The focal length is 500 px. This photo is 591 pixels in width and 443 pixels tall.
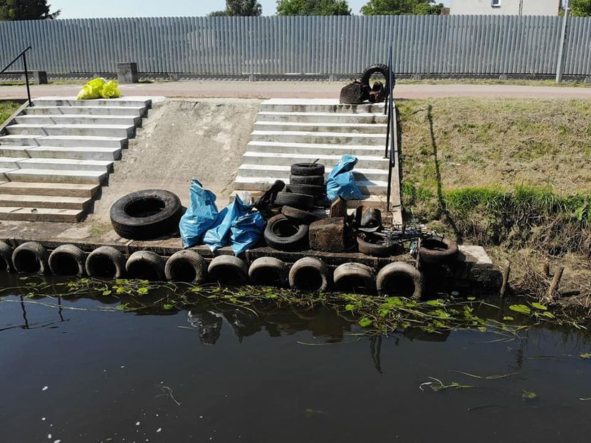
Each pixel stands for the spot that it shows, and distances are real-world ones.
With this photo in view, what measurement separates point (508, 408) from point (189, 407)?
317cm

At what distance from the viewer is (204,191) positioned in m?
8.16

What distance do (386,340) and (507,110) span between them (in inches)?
273

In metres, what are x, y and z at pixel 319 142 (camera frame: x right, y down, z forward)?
(0.49, -1.62, 10.17)

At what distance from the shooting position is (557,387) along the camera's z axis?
207 inches

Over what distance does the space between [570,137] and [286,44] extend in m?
13.1

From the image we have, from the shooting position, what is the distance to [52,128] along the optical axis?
36.6ft

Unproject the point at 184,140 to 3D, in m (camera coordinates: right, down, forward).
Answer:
(-2.41, -1.75, 10.79)

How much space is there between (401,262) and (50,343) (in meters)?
4.72

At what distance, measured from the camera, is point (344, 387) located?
5.25m

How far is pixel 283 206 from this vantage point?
8227 mm

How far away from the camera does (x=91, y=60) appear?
21734 mm

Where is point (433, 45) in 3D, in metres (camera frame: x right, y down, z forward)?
(5.43, -6.89, 19.56)

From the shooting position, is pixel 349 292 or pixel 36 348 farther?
pixel 349 292

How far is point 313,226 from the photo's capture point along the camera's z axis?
755cm

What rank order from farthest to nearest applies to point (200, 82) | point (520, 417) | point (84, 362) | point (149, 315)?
point (200, 82), point (149, 315), point (84, 362), point (520, 417)

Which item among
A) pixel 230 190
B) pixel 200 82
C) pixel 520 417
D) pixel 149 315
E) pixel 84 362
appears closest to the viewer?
pixel 520 417

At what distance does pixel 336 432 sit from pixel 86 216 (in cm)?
677

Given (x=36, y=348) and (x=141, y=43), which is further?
(x=141, y=43)

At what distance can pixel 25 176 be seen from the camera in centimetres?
1027

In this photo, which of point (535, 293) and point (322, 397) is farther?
point (535, 293)

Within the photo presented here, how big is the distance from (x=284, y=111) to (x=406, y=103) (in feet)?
9.57

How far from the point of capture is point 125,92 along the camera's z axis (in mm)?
14594
